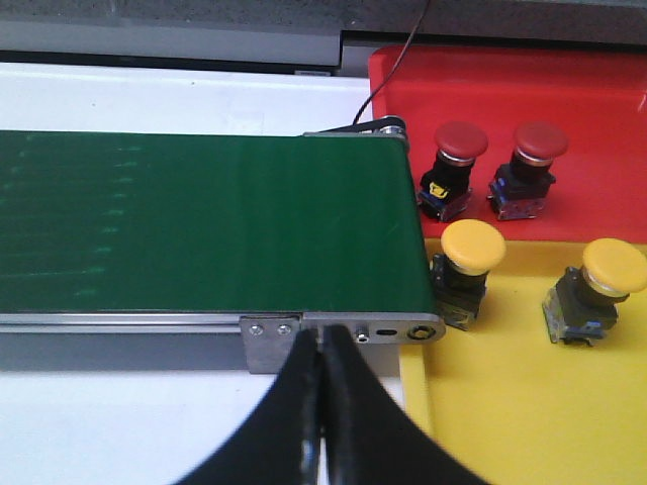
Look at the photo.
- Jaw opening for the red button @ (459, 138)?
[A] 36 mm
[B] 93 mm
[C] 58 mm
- [A]
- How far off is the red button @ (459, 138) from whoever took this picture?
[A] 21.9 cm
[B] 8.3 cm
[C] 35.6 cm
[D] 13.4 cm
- [C]
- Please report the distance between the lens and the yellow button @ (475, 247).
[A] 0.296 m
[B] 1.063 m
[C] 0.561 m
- [A]
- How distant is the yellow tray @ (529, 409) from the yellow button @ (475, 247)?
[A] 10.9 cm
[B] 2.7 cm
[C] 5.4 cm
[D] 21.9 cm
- [A]
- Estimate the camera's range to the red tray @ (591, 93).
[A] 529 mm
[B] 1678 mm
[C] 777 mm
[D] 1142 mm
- [A]
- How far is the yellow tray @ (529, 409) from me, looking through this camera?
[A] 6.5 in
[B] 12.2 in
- [B]
